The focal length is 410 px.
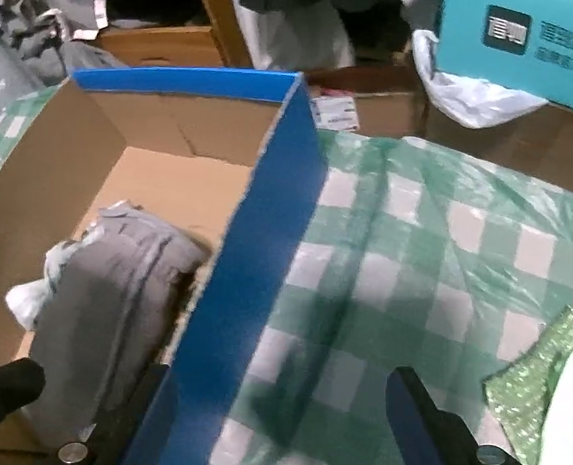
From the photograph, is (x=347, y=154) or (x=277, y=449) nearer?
(x=277, y=449)

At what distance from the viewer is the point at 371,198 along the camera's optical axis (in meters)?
0.300

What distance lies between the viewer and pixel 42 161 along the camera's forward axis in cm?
30.9

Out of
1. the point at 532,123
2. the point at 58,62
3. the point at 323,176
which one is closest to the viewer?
the point at 323,176

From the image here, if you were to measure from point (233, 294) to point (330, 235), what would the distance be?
111 millimetres

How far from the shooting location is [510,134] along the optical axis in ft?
1.577

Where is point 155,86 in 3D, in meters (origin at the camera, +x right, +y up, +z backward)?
(-0.099, 0.113, -0.289)

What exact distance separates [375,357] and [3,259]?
306 millimetres

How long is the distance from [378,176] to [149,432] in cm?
26.0

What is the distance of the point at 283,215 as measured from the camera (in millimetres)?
254

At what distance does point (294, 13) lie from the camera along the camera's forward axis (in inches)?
26.25

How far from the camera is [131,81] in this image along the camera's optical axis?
0.960ft

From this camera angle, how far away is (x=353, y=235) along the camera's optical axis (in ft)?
0.950

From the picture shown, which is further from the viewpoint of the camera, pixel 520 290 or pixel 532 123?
pixel 532 123

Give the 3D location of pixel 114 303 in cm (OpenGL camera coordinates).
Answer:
(-11.6, -4.6, -25.7)

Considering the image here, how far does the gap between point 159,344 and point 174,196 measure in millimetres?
137

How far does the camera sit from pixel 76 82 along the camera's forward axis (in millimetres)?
318

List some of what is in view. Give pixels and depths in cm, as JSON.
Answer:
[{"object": "teal box", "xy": [570, 54], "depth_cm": 34.2}]
